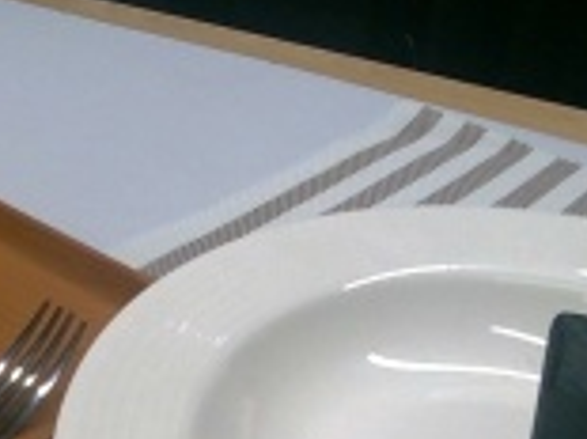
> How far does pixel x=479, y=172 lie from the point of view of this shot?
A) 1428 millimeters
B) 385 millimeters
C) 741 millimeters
B
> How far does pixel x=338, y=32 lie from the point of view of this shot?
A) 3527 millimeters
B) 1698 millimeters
B
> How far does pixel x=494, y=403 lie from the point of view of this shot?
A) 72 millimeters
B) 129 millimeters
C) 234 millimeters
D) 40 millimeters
C
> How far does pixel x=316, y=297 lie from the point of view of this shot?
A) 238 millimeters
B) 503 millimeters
A
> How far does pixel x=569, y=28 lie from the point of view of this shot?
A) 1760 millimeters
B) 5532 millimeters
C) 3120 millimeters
A
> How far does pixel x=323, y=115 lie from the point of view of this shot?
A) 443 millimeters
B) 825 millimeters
A
